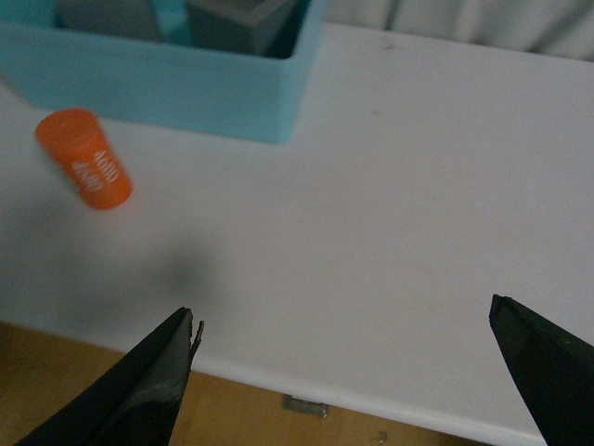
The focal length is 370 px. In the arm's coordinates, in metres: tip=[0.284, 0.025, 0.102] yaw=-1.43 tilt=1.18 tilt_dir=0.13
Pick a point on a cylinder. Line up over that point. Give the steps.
Cylinder: pixel (85, 159)
Going straight down, the gripper lands at: (303, 429)
Error right in the image ≈ -0.172 m
Error up in the image ≈ 0.172 m
Image right, in the arm's axes = (cos(yaw), sin(yaw)) = (cos(-1.43), sin(-1.43)) = (0.140, -0.990)
Image up, in the arm's axes = (-sin(yaw), cos(yaw)) = (0.990, 0.140)
Move = error right * image right + error up * image up = -0.172 * (0.140, -0.990) + 0.172 * (0.990, 0.140) = (0.146, 0.194) m
Goal = tip + move = (0.284, 0.025) + (0.146, 0.194) = (0.430, 0.219) m
Distance to move = sqrt(0.146^2 + 0.194^2) = 0.243 m
Lined up to begin with (within 0.02 m)? 0.243 >= 0.02, so no
